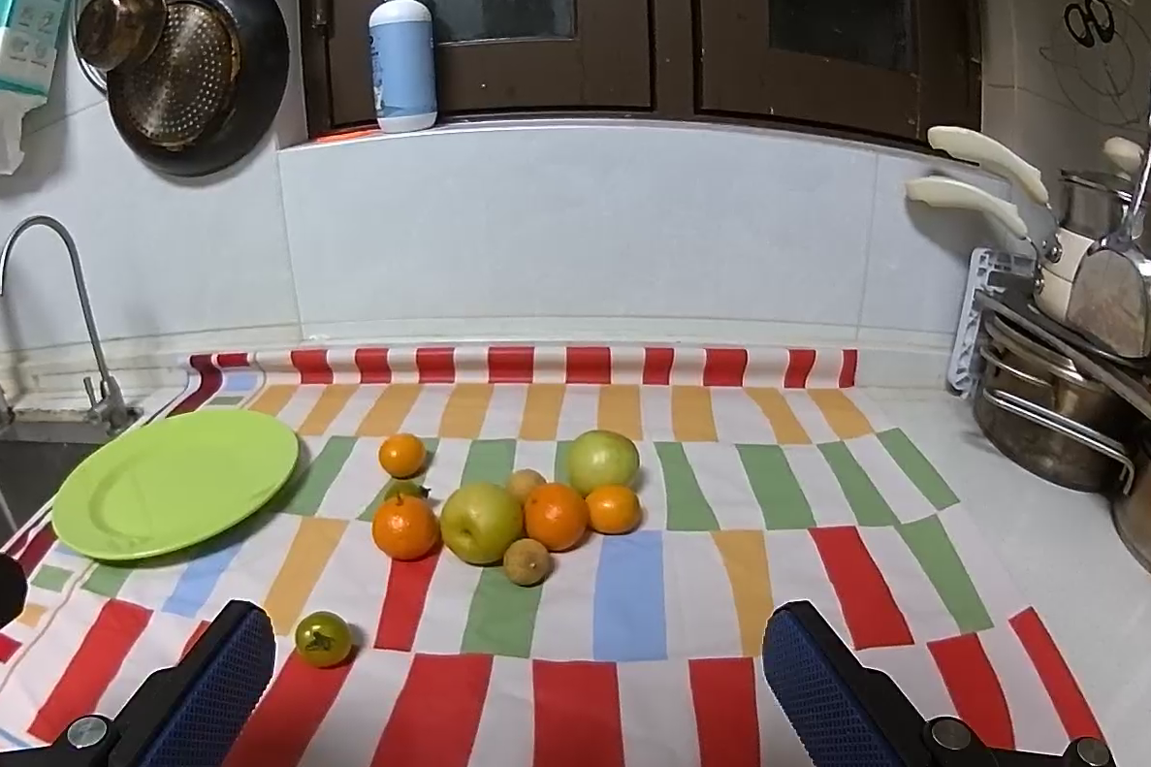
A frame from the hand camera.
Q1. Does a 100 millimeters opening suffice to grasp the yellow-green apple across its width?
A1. Yes

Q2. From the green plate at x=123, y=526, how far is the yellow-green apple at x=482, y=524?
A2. 286 millimeters

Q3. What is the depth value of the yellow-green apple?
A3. 341 millimeters

